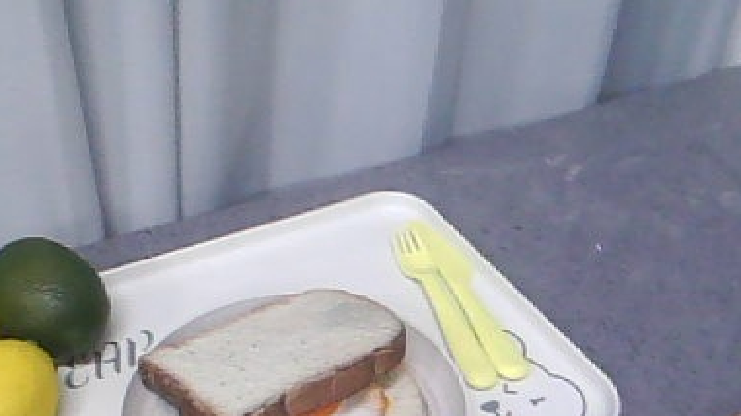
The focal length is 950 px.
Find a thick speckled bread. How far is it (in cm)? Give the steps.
Pixel: (302, 350)
Opposite edges: (177, 409), (382, 306)
Span in pixels = √((382 - 177)² + (409 - 306)²) = 229 px
Real span ≈ 13.5 cm
Distance from the camera = focal length × real span / span in pixels = 950 × 13.5 / 229 = 56.0 cm
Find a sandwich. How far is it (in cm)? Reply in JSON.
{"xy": [296, 397], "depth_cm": 49.7}
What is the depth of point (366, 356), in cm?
52.0
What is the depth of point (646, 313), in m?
0.65
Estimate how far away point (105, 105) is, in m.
0.64
